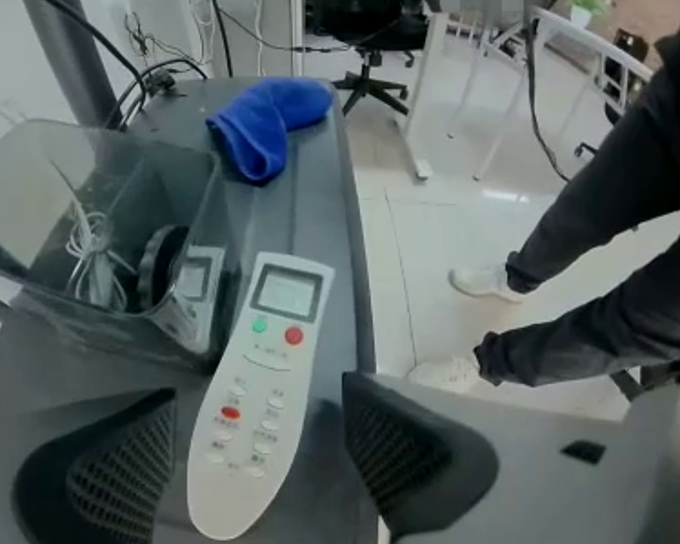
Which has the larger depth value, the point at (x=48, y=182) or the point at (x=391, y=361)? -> The point at (x=391, y=361) lies farther out.
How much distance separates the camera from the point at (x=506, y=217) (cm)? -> 116.7 cm, roughly.
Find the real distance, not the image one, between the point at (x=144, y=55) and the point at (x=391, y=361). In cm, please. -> Approximately 123.2 cm.
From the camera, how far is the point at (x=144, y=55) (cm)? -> Roughly 57.4 cm from the viewpoint.
